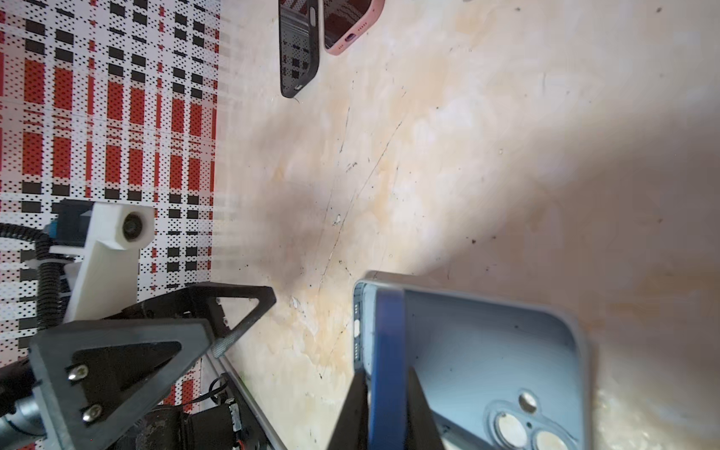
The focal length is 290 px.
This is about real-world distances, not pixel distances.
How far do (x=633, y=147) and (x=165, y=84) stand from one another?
31.12 inches

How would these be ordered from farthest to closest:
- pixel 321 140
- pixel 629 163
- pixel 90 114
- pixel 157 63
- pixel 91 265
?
pixel 157 63
pixel 90 114
pixel 321 140
pixel 91 265
pixel 629 163

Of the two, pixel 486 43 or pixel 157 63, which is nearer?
pixel 486 43

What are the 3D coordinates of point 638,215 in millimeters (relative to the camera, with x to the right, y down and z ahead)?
(102, -3, 97)

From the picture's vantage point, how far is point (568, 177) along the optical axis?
11.5cm

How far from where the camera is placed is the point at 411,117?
0.615 ft

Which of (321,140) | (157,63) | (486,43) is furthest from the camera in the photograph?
(157,63)

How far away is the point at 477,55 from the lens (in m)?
0.151

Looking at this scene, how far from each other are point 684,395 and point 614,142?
0.085 metres

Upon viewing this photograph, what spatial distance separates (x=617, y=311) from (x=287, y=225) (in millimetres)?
298

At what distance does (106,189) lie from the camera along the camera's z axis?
0.593m

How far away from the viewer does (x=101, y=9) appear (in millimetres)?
581

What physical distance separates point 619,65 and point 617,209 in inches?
2.04

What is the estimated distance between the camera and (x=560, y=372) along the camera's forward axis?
0.116 metres

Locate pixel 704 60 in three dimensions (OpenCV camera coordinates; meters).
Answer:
(0.113, -0.051, 0.085)

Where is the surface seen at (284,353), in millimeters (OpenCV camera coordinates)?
(-86, 139, 337)

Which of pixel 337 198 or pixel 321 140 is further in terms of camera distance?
pixel 321 140

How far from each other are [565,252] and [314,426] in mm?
269

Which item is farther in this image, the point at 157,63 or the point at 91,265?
the point at 157,63

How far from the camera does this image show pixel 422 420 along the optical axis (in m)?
0.063

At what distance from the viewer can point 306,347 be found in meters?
0.295

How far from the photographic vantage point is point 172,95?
65.2cm

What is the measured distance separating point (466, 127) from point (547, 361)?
11.5 cm
